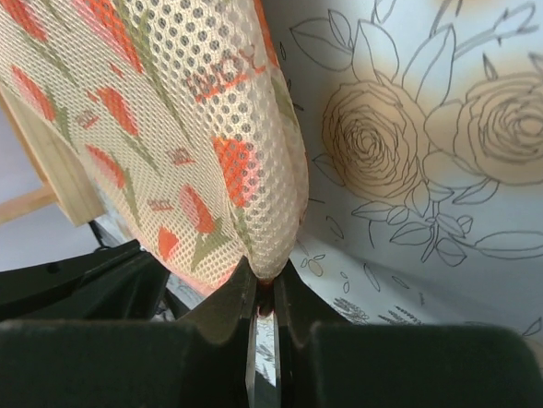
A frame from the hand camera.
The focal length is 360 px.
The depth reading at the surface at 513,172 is 8.6cm.
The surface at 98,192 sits 54.1cm from the camera.
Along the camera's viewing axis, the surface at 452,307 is 11.9cm out.
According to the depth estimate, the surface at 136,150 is 16.5cm from the camera.
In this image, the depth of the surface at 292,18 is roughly 11.5cm.
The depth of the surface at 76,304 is 21.5cm.
